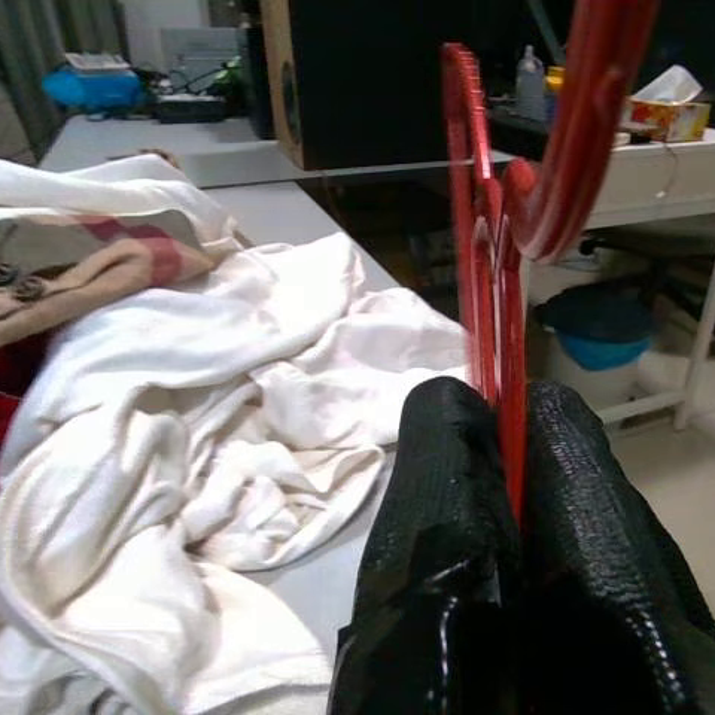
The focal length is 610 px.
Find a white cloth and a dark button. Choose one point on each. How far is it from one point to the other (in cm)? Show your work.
White cloth: pixel (203, 428), depth ≈ 25.2 cm
Dark button: pixel (2, 274), depth ≈ 24.3 cm
Gap across the image ≈ 9.9 cm
Depth gap = 25.2 − 24.3 = 0.9 cm
Distance = √(gap across the image² + depth gap²) = √(9.9² + 0.9²) = 9.9 cm
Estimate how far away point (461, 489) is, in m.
0.062
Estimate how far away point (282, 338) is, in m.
0.296
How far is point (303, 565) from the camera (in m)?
0.244
